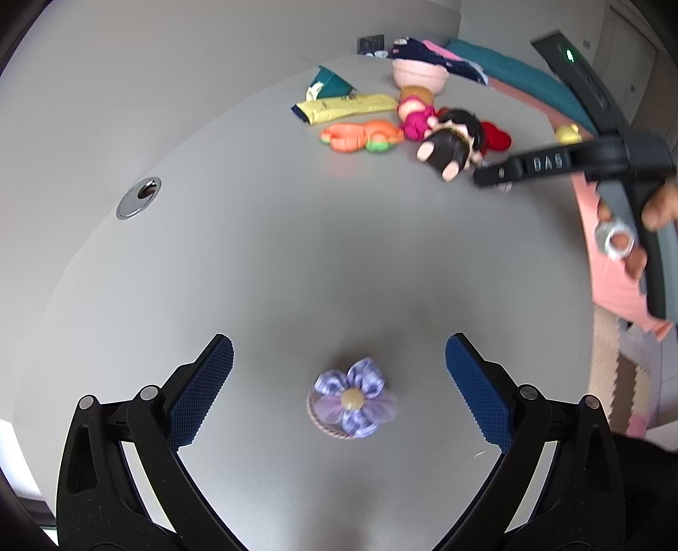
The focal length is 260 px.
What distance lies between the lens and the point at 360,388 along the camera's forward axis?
0.120 meters

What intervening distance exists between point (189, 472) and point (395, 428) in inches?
4.75

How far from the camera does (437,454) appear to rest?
10.7cm

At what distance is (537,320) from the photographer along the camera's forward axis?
0.145 m

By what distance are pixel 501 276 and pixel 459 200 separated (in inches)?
2.99

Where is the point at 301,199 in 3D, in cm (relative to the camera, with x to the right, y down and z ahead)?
(-3.1, -5.6, 19.8)

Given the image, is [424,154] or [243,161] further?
[243,161]

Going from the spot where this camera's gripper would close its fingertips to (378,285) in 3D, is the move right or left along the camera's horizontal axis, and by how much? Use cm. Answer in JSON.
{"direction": "right", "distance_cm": 2.4}

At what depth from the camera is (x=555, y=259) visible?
0.172m

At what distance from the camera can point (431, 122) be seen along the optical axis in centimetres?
21.4

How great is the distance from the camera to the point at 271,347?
139 millimetres

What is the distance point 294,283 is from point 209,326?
0.061m

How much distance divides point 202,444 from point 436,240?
20.1cm

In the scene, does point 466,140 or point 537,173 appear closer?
point 537,173

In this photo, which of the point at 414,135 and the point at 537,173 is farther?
the point at 414,135

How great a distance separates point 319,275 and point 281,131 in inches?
7.61

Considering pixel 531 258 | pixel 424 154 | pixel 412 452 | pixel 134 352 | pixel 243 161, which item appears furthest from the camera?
pixel 243 161

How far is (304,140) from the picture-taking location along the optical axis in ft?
0.806

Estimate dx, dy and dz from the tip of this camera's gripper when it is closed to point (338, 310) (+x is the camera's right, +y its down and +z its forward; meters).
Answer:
(-0.001, -0.012, 0.021)

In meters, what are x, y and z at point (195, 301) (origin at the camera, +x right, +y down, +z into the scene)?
(-0.096, 0.020, 0.153)

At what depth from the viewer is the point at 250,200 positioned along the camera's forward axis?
0.655 feet

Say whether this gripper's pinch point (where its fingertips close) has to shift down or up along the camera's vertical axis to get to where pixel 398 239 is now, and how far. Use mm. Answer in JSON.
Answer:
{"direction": "up", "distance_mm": 57}

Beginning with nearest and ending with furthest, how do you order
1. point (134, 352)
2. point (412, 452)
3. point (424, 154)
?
point (412, 452) → point (134, 352) → point (424, 154)

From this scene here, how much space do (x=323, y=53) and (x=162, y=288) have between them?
1.764ft

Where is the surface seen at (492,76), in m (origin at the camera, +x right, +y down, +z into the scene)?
(1.094, -1.408, 1.242)

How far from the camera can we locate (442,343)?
14.0 cm

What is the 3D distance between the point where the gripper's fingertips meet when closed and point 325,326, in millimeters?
18
